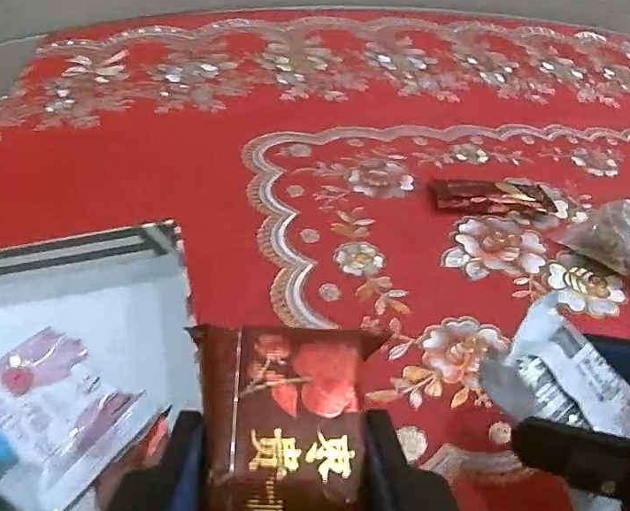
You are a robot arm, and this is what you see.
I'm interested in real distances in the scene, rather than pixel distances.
From pixel 215,370 to pixel 57,352 it is 12.8 centimetres.
In the comparison between pixel 286,488 and pixel 578,55, the closer to the camera is pixel 286,488.
Looking at pixel 54,232 and pixel 551,365, the one further back is pixel 54,232.
